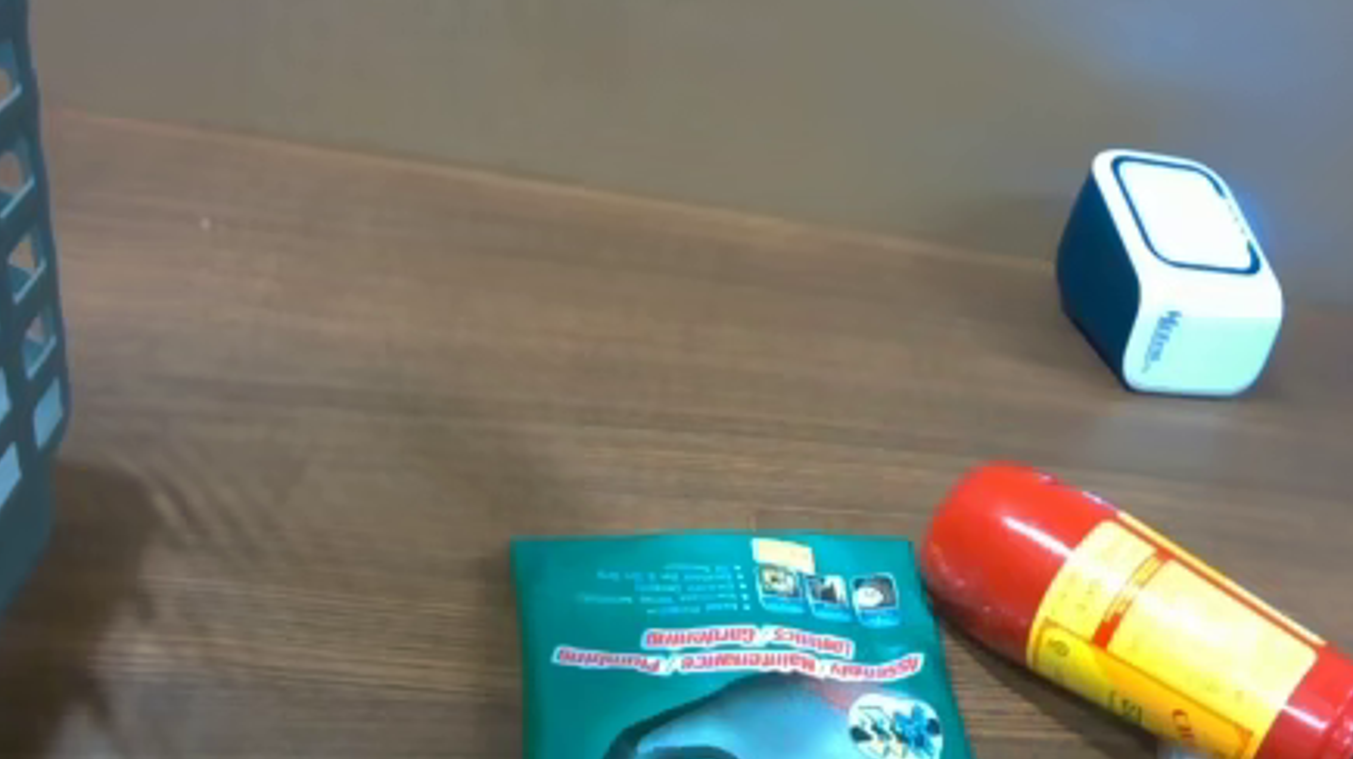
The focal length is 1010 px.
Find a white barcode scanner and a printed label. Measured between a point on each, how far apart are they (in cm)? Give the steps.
White barcode scanner: pixel (1161, 265), depth: about 51.1 cm
Printed label: pixel (1152, 639), depth: about 29.7 cm
Offset in the image plane: about 17.6 cm
Depth offset = 51.1 - 29.7 = 21.4 cm
Straight-line distance = sqrt(offset in the image plane^2 + depth offset^2) = sqrt(17.6^2 + 21.4^2) = 27.7 cm
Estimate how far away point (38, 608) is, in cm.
28.7
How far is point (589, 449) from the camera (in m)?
0.399
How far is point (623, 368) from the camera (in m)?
0.449
